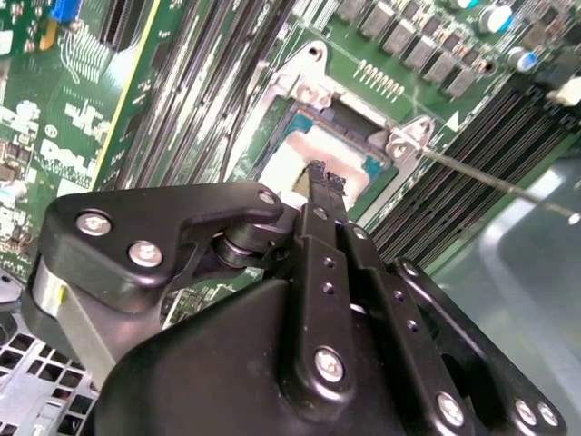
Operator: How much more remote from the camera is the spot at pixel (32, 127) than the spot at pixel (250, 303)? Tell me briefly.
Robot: by 8.2 centimeters
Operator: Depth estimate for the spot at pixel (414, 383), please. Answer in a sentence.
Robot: I'd estimate 6.8 centimeters.
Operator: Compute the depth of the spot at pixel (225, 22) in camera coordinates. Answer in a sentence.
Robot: It's about 13.2 centimeters away.
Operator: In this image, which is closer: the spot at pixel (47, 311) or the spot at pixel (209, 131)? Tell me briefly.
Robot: Going with the spot at pixel (47, 311).
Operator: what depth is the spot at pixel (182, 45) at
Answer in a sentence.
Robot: It's roughly 13.7 centimeters from the lens.
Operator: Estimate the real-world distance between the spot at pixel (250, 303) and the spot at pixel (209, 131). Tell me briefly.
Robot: 10.0 centimeters or so.
